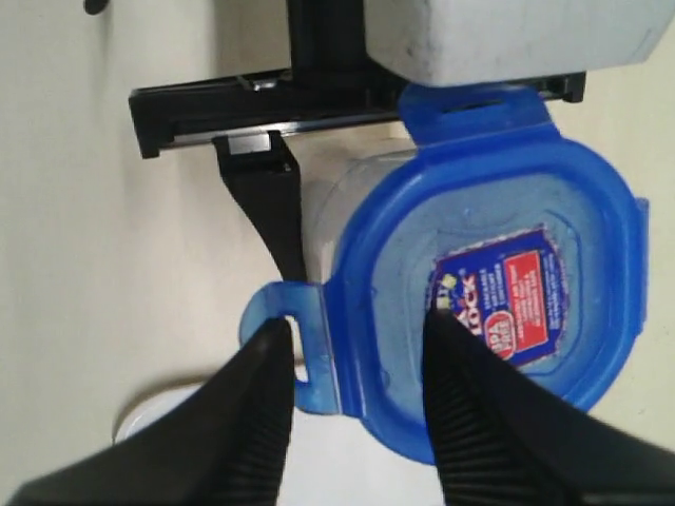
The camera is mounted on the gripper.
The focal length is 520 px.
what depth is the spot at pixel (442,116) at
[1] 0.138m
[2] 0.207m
1
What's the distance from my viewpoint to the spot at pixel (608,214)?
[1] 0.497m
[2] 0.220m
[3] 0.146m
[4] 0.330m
3
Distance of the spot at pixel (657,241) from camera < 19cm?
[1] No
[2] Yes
1
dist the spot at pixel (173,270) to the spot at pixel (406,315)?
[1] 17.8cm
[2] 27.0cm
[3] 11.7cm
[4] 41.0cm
1
